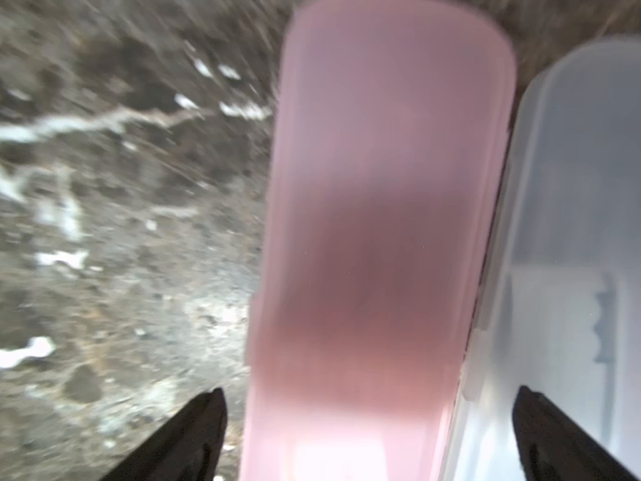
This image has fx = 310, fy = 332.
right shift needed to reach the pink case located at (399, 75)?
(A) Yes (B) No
A
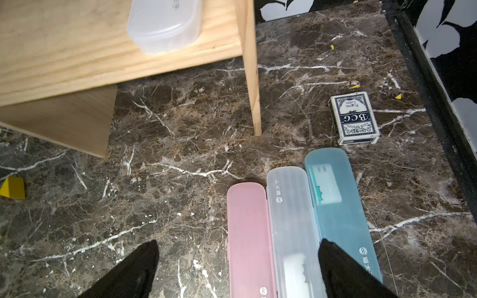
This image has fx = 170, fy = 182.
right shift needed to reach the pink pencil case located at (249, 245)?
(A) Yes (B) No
A
